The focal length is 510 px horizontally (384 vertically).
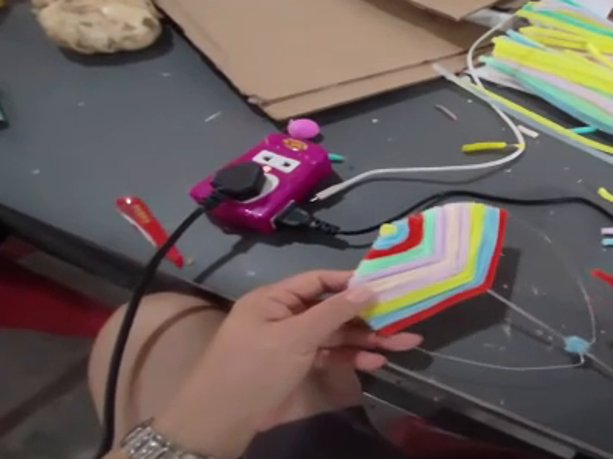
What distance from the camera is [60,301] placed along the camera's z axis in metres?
0.863

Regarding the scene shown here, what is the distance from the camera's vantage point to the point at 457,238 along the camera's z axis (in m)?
0.322

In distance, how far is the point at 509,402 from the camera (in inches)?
11.28

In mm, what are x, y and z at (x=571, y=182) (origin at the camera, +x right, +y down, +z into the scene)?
(219, -54, 385)

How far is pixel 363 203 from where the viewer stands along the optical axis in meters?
0.403

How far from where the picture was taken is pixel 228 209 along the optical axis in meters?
0.389

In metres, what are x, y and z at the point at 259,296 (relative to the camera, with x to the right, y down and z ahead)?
(-0.024, 0.052, 0.312)

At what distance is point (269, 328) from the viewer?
0.282m

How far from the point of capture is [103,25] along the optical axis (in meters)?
0.535

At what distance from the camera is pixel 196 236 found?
16.40 inches

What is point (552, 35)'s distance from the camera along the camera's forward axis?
44.7 centimetres

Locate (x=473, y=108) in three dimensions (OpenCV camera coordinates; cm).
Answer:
(15.5, -15.2, 45.8)
